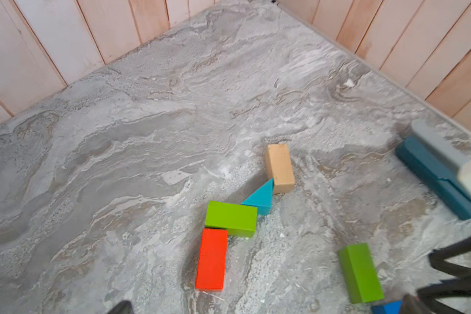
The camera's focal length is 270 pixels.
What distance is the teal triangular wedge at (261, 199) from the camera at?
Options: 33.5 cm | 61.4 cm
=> 33.5 cm
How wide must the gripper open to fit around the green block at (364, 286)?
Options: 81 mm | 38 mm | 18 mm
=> 38 mm
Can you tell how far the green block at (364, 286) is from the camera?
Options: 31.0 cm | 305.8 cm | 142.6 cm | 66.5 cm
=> 31.0 cm
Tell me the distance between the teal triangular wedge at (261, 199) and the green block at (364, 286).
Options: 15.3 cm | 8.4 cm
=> 15.3 cm
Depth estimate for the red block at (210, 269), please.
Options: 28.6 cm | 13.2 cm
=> 28.6 cm
